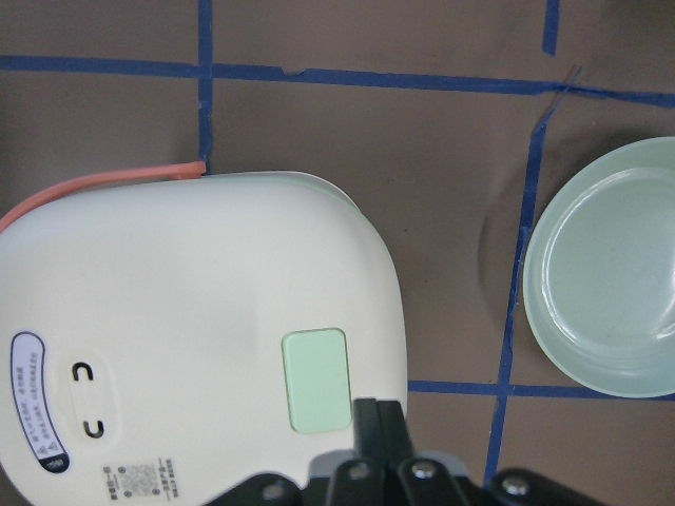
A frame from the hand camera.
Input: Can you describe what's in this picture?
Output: A white rounded object with a pale green rectangle and a reddish strap or cord lies beside a pale green round dish on a brown surface marked with blue tape lines, with a dark gripper at the bottom edge.
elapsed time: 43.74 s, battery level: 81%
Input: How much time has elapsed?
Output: The elapsed time is 43.74 s.
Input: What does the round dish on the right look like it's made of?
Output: It looks like smooth, glossy plastic or glazed ceramic.
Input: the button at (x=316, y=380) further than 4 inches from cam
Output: Yes.
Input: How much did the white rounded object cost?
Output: I can't tell its price from the photo.
